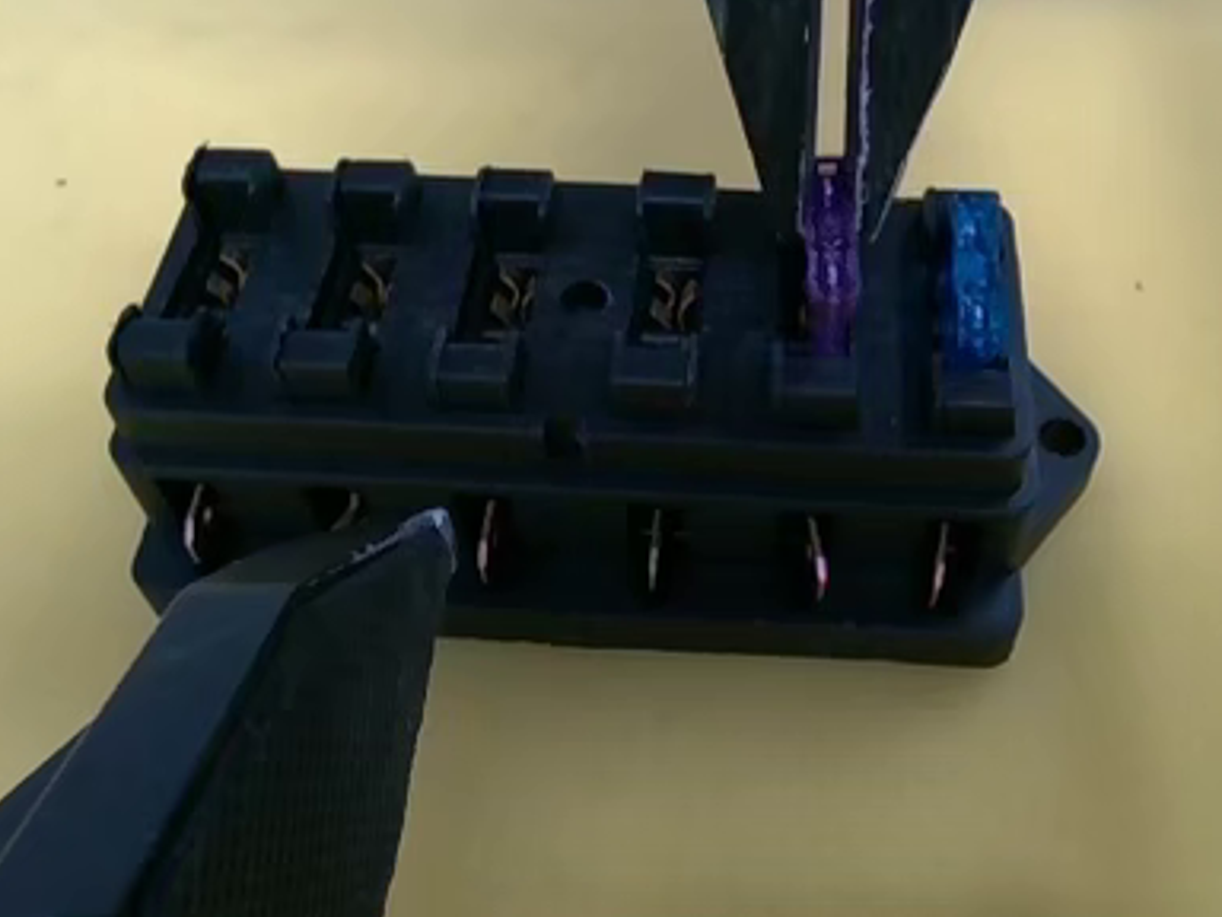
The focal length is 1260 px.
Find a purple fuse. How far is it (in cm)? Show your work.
Position in the image: (828, 224)
Edges: (825, 160), (835, 354)
Size in the image = sqrt((835 - 825)^2 + (354 - 160)^2) = 194 px
Real size ≈ 1.9 cm
Depth = focal length * real size / size in the image = 1260 * 1.9 / 194 = 12.3 cm
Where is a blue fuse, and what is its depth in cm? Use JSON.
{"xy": [978, 230], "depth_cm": 12.7}
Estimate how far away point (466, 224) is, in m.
0.14
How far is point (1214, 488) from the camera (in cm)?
14.6
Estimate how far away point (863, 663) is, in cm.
13.4
